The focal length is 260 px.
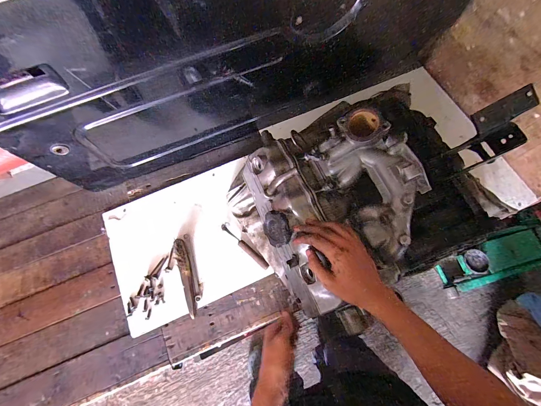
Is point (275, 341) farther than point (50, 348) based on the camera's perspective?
No

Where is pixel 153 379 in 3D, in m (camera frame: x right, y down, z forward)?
(-0.521, 0.784, 1.180)

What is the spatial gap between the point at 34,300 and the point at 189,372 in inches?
29.57

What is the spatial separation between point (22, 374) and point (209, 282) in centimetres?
49.1

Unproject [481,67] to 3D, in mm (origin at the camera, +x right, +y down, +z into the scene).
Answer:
(607, -391, 763)

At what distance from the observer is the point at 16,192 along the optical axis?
2.689 ft

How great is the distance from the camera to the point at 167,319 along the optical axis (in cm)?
66.8

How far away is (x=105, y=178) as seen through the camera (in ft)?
2.492

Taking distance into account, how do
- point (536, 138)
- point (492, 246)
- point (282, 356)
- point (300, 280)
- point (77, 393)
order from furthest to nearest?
1. point (492, 246)
2. point (536, 138)
3. point (77, 393)
4. point (300, 280)
5. point (282, 356)

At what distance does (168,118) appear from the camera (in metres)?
0.766

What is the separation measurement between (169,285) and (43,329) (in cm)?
32.7

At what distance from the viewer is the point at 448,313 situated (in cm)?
123.8

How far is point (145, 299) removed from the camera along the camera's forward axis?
685 millimetres

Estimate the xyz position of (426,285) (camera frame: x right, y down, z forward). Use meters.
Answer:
(0.752, 0.395, 1.276)

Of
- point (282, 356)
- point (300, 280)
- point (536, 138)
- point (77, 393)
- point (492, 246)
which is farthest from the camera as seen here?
point (492, 246)

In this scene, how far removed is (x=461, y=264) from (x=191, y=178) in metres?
1.210

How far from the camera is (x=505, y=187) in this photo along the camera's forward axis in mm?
754

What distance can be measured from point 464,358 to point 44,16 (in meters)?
0.802

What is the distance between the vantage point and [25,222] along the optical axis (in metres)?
0.788

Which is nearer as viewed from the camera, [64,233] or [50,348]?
[50,348]

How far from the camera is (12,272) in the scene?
2.419 feet

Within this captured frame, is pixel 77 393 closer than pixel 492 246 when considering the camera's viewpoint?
Yes

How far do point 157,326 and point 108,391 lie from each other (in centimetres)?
17.2
